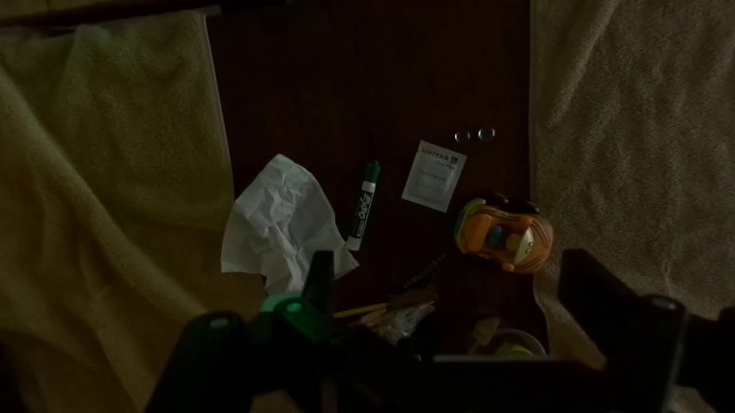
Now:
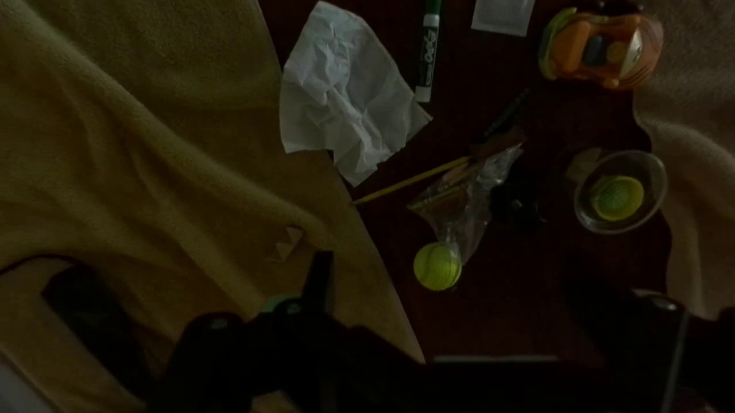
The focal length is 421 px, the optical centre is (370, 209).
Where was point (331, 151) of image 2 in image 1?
[264, 277]
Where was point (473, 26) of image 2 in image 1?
[403, 197]
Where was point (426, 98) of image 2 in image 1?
[355, 247]
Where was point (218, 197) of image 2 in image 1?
[149, 300]
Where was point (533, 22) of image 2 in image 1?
[452, 203]
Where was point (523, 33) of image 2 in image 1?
[444, 210]
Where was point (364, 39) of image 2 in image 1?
[311, 190]
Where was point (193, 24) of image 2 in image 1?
[168, 151]
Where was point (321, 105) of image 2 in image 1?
[262, 237]
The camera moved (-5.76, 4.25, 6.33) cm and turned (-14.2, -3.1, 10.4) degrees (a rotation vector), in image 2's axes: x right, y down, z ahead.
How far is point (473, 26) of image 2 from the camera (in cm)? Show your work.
Match in image 1: (403, 197)
Lens distortion: small
With the camera's turn undone = (403, 197) rotated by (14.2, 3.1, -10.4) degrees = (415, 81)
Disparity in x = 415 - 473 = -58 px
Pixels from centre = 415 - 370 = 45 px
Depth = (focal length * move right - pixels from centre * move ahead) / disparity = (421 * (-5.76) - 45 * 6.33) / (-58) = (-2424.96 - 284.85) / (-58) = -2709.81 / (-58) = 46.7 cm
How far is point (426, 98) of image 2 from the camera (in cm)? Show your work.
Match in image 1: (355, 247)
Lens distortion: small
With the camera's turn undone = (355, 247) rotated by (14.2, 3.1, -10.4) degrees = (375, 143)
Disparity in x = 375 - 426 = -51 px
Pixels from centre = 375 - 370 = 5 px
Depth = (focal length * move right - pixels from centre * move ahead) / disparity = (421 * (-5.76) - 5 * 6.33) / (-51) = (-2424.96 - 31.65) / (-51) = -2456.61 / (-51) = 48.2 cm
